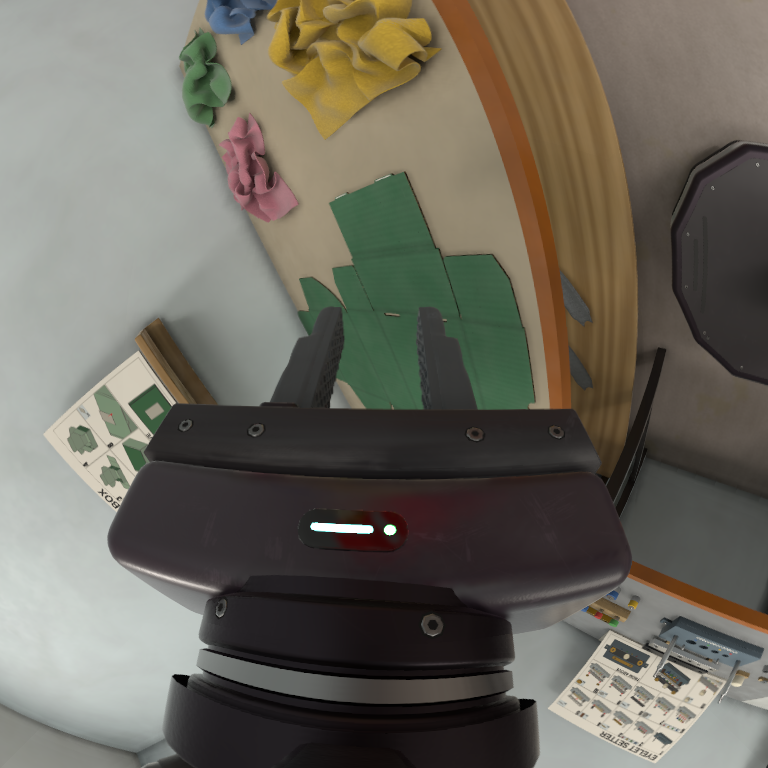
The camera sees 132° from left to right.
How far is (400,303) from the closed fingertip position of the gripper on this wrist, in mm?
280

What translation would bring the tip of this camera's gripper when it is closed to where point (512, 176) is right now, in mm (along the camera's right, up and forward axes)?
(102, 133, 50)

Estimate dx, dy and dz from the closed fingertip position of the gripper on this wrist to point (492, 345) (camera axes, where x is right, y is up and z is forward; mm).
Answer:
(122, 13, 191)

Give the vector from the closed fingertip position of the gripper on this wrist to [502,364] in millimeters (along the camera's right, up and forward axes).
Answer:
(135, -7, 197)

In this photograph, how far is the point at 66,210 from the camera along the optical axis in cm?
36.3

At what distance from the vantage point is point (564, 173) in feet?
1.90

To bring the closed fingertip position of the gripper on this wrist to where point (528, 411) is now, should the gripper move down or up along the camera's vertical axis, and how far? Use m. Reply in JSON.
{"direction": "down", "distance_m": 0.036}

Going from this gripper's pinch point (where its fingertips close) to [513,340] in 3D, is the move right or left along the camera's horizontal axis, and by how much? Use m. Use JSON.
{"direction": "right", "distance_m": 0.136}

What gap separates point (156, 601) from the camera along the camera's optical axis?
62.2cm

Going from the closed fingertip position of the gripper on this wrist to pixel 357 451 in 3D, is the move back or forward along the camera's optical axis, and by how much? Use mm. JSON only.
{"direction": "back", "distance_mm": 92}

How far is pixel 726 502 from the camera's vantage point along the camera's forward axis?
0.72 m

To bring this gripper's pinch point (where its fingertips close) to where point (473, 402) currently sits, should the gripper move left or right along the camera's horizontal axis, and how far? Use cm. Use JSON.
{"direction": "right", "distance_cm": 2.9}

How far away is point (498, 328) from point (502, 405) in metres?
0.12

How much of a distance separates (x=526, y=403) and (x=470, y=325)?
0.11m

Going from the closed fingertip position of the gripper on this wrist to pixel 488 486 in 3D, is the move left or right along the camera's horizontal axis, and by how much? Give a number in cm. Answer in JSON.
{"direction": "right", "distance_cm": 2.2}

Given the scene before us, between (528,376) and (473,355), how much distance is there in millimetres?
75

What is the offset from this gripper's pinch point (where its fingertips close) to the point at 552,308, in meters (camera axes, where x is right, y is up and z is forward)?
(0.153, 0.038, 0.105)

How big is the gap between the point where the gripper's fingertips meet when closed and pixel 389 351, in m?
0.37

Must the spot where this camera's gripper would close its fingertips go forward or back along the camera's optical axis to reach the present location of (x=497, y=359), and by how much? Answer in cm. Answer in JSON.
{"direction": "forward", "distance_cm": 19.8}

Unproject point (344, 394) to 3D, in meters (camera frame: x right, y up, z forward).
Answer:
(-0.103, -0.027, 0.862)
